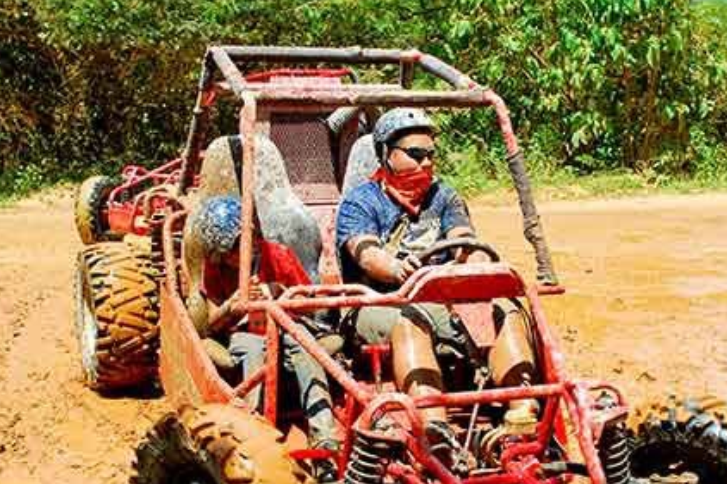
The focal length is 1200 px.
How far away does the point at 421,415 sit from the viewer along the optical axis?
11.4 ft

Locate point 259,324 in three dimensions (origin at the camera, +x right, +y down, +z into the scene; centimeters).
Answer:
(-42, 33, 478)

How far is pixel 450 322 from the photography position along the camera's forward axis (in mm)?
4266

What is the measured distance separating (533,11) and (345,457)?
13185 millimetres

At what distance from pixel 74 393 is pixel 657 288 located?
14.1 ft

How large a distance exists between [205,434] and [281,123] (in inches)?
120

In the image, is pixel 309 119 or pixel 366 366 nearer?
pixel 366 366

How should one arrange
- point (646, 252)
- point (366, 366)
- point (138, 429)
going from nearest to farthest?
1. point (366, 366)
2. point (138, 429)
3. point (646, 252)

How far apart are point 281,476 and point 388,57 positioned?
2.73 meters

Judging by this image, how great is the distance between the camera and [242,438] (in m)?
3.45

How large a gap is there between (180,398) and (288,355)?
1.01m

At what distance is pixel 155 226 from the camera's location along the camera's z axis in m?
6.43

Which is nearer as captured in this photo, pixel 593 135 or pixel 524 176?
pixel 524 176

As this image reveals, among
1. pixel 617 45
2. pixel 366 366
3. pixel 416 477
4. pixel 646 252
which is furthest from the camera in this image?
pixel 617 45

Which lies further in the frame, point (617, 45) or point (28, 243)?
point (617, 45)

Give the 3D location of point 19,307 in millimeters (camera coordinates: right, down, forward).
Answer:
(-2419, 462, 8510)

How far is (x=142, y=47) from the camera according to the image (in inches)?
591

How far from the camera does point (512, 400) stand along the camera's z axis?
3.64 meters

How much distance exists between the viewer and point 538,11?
53.0 ft

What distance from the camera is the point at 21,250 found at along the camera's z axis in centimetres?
1083

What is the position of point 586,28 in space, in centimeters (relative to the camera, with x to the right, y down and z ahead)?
(293, -281, 1567)

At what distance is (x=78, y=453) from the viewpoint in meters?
5.56

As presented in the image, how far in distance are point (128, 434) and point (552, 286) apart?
2528 millimetres
